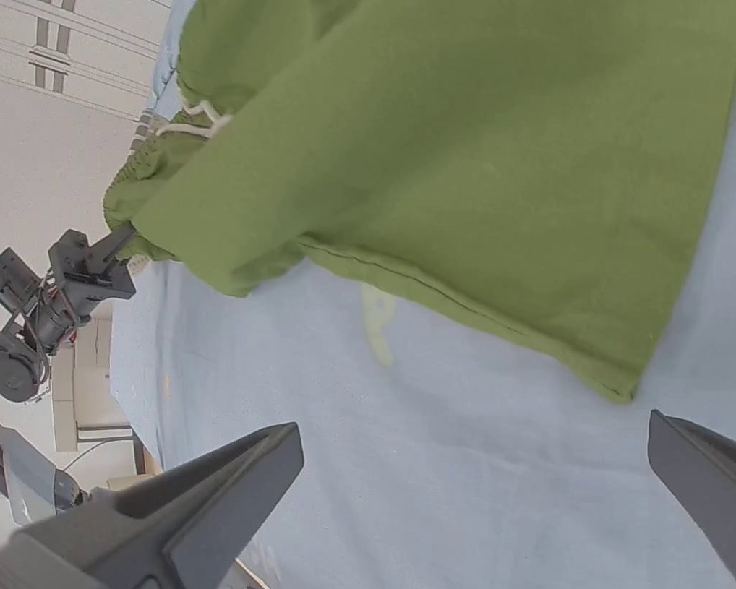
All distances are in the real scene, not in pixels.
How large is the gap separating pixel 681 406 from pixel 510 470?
0.064 meters

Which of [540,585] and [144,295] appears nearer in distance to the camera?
[540,585]

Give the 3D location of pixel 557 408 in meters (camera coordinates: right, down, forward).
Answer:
(0.061, 0.040, 0.113)

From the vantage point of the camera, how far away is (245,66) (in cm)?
24.0

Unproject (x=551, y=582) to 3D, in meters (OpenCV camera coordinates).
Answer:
(0.058, 0.107, 0.108)

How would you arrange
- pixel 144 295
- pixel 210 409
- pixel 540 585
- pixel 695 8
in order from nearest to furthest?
pixel 695 8
pixel 540 585
pixel 210 409
pixel 144 295

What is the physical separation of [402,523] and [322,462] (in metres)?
0.063

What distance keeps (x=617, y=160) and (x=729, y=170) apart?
35mm

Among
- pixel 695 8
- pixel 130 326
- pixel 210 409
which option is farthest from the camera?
pixel 130 326

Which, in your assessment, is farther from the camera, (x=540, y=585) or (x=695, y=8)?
(x=540, y=585)

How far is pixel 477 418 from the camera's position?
13.6 cm

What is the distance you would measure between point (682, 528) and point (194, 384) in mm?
420

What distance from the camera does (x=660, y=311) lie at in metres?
0.087

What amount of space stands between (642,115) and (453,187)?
77 mm

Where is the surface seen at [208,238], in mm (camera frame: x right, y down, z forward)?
(-100, -32, 231)

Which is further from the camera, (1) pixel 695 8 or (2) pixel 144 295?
(2) pixel 144 295

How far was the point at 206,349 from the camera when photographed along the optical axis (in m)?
0.371

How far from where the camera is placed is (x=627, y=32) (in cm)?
7.8

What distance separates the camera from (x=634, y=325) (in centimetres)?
9.3

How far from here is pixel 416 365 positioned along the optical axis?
16.2cm

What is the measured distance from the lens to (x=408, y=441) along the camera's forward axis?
0.534 ft

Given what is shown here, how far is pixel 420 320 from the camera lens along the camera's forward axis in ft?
0.530

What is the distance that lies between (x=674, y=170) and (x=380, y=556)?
0.211m
